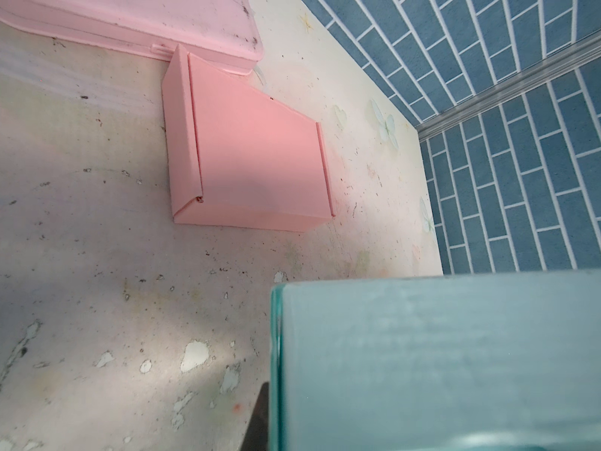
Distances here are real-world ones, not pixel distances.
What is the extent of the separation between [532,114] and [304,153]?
2.218ft

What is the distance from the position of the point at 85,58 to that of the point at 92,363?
184mm

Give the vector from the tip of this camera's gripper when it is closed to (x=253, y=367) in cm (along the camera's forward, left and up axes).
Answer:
(11.2, 3.2, -5.2)

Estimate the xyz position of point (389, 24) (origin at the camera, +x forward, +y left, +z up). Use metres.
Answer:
(0.513, -0.160, 0.344)

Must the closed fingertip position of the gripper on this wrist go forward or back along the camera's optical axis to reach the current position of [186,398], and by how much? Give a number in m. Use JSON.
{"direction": "forward", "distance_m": 0.069}

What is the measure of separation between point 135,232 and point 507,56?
787 millimetres

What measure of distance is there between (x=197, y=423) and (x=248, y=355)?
0.056m

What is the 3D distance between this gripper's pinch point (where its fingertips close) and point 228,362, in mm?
116

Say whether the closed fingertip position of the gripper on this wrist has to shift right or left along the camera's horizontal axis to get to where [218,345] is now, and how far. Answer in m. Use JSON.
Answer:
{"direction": "left", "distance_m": 0.055}

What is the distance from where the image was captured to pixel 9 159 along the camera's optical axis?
4.99 inches

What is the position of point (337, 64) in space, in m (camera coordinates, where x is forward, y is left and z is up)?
(0.465, -0.060, 0.256)

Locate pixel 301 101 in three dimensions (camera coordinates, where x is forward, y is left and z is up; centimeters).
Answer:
(35.3, 0.1, 15.3)

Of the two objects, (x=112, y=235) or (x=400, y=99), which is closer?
(x=112, y=235)

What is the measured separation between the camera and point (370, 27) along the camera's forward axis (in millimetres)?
513

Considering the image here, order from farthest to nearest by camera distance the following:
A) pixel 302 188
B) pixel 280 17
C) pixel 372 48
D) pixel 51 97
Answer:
pixel 372 48
pixel 280 17
pixel 302 188
pixel 51 97

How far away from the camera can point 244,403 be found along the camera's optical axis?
0.187 meters

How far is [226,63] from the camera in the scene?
0.247 m

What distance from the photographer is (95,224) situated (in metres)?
0.147

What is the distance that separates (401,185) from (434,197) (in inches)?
9.94

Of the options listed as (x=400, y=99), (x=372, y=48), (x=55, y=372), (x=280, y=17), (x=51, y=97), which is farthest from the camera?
(x=400, y=99)

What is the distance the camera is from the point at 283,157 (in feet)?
0.749

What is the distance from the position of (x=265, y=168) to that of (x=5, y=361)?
0.601 feet

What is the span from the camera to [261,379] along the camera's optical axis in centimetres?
20.4

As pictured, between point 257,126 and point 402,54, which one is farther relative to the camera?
point 402,54

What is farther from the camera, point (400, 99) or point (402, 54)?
point (400, 99)

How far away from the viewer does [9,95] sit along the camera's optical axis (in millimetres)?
134

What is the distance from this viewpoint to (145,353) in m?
0.148
